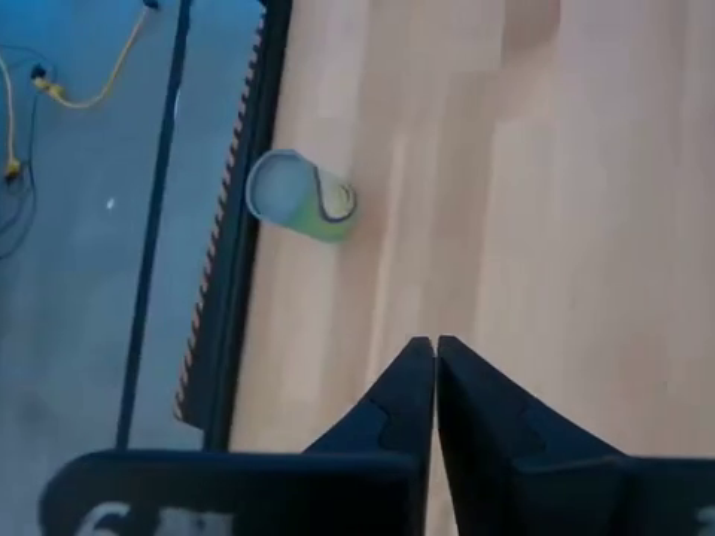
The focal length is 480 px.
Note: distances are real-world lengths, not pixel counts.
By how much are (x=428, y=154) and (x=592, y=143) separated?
13.9cm

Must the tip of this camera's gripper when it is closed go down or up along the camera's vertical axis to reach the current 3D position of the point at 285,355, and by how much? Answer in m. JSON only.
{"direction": "down", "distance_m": 0.066}

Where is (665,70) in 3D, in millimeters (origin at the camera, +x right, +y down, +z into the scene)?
(234, -150, 351)

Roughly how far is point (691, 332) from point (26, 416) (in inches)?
97.70

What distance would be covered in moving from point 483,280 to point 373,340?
0.372 ft

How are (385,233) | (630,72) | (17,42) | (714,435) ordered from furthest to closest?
(17,42), (385,233), (630,72), (714,435)

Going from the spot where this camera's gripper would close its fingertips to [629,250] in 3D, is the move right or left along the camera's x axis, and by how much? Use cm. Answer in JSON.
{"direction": "right", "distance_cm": 18.5}

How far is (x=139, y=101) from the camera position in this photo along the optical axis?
6.749 feet

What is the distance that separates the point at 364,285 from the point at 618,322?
0.217 metres

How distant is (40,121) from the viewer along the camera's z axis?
2.381 meters

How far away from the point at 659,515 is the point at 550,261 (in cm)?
36.3

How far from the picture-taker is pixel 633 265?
1.122 ft

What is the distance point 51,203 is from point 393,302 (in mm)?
2320

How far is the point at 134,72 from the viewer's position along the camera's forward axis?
82.87 inches

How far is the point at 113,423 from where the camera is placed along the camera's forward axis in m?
1.830

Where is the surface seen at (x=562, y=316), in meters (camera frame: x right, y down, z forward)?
(0.158, 0.037, 0.361)

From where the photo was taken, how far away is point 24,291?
88.17 inches

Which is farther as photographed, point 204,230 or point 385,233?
point 204,230

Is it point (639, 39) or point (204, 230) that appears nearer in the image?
point (639, 39)

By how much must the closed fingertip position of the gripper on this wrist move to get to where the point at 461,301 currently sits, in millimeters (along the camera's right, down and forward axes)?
(71, 8, 294)

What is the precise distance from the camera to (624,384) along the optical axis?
1.093ft

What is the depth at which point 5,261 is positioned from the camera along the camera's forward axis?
2344 millimetres

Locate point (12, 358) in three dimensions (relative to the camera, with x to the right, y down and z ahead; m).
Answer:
(-1.527, 0.400, 2.203)

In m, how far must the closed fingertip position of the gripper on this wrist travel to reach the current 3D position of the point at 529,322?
0.291

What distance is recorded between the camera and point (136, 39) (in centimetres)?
213.5

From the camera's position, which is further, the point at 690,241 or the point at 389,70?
the point at 389,70

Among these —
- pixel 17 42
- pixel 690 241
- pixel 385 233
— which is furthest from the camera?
pixel 17 42
